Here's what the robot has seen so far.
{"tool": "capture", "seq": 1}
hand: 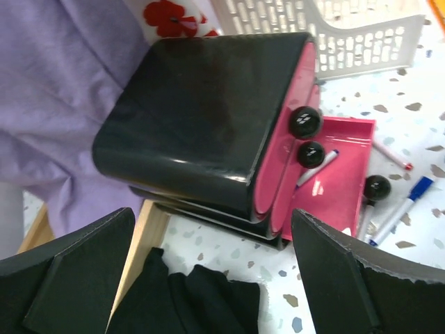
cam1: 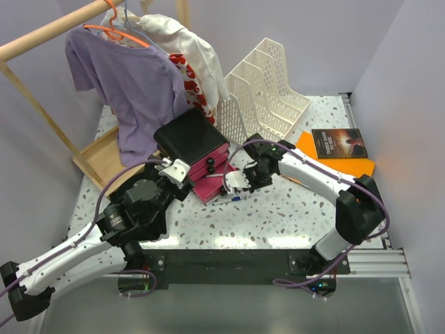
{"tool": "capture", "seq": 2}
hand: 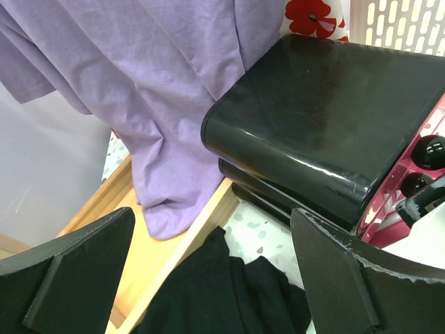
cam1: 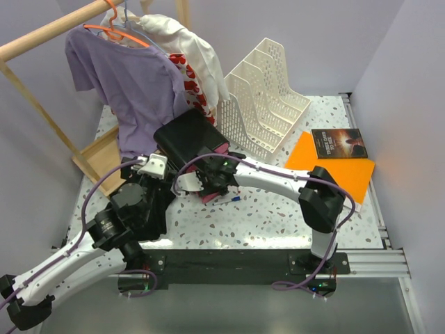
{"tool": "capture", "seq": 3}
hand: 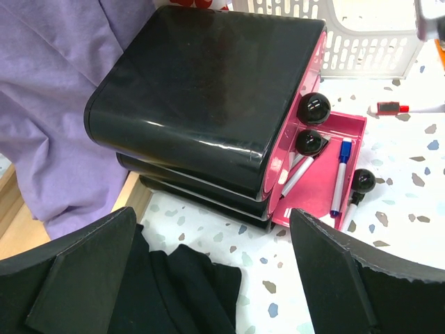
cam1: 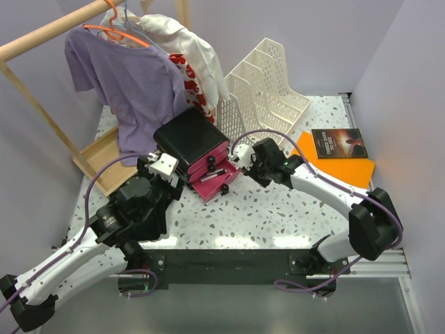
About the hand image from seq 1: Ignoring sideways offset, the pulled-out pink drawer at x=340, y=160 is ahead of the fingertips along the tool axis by 17 cm.
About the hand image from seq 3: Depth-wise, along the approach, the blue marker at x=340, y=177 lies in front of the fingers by 14 cm.
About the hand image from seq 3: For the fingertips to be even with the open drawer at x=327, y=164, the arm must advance 17 cm.
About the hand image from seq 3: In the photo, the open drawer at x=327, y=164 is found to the right of the gripper.
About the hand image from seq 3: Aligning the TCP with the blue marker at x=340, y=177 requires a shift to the right.
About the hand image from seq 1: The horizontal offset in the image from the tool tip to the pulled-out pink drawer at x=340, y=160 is 16 cm to the right.
